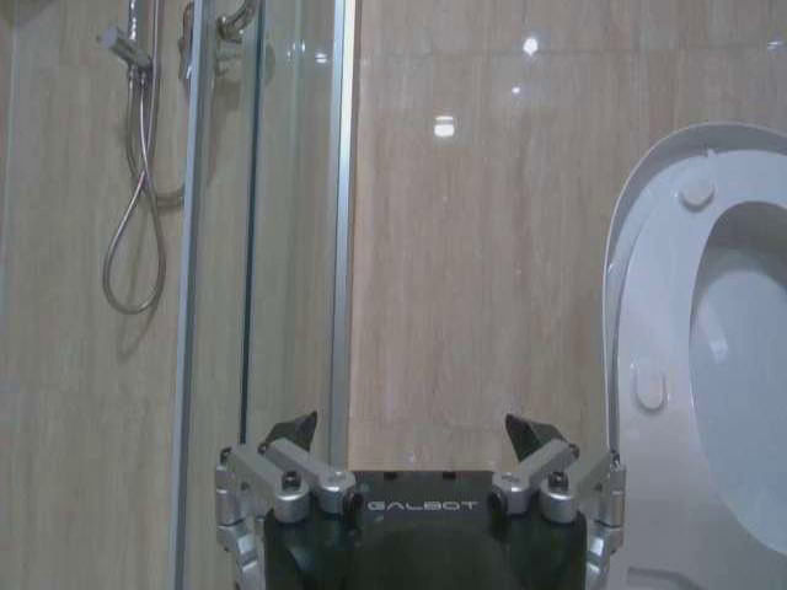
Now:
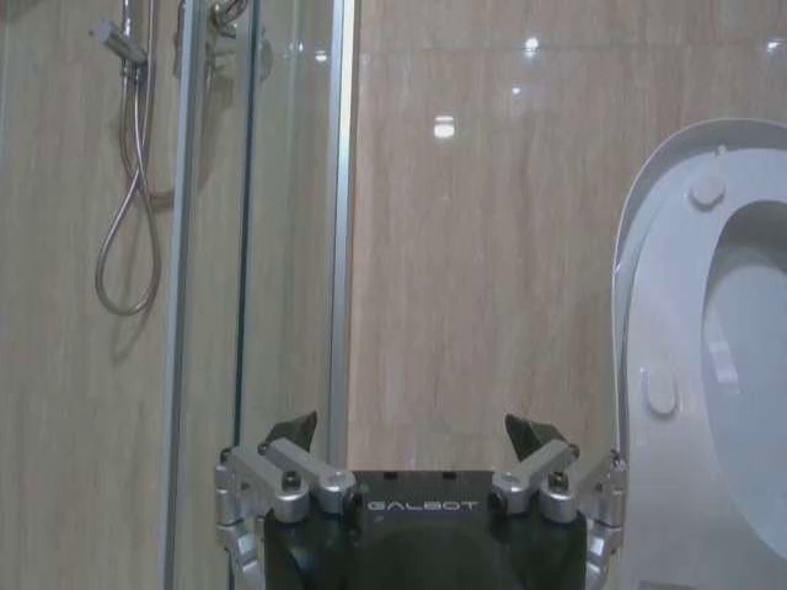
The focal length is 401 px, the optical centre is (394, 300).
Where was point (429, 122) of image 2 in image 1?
[429, 122]
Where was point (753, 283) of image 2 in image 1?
[741, 282]
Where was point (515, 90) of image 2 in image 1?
[513, 92]
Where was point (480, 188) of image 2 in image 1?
[478, 189]
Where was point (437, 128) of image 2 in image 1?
[437, 128]
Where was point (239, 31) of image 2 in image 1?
[245, 38]
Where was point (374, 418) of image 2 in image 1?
[374, 414]
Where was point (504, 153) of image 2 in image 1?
[502, 154]
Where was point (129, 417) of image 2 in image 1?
[135, 413]
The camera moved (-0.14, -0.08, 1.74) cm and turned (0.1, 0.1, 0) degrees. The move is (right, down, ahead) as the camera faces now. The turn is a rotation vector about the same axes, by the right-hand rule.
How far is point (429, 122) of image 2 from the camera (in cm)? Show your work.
Match in image 1: (429, 122)
Lens distortion: small, but non-square pixels can throw off triangulation
Estimated depth: about 83.1 cm
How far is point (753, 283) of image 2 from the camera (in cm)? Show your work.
Match in image 1: (741, 282)
Lens distortion: small
Corrected for the turn = (741, 282) rotated by (-0.1, -0.1, 0) degrees = (740, 283)
Disparity in x = 740 - 753 = -13 px
Pixels from centre = 740 - 394 = 346 px
Depth = (focal length * move right - pixels from centre * move ahead) / disparity = (401 * (-0.14) - 346 * 1.74) / (-13) = (-56.14 - 602.04) / (-13) = -658.18 / (-13) = 50.6 cm
